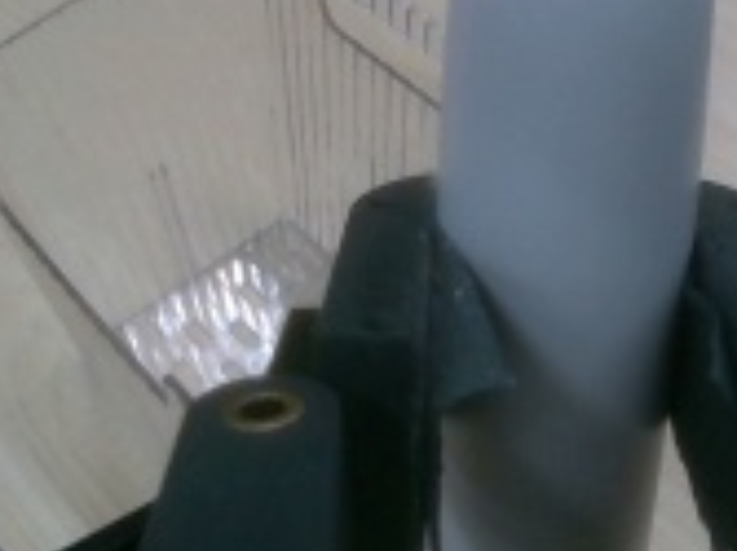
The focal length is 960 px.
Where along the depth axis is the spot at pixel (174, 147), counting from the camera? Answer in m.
0.265 meters

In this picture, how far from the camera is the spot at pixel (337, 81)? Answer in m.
0.248 meters

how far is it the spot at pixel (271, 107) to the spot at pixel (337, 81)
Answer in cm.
3.6 centimeters

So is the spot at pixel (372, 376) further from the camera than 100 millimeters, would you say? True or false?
false

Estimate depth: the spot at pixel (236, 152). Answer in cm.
28.2 centimeters

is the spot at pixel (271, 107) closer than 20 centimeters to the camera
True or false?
false

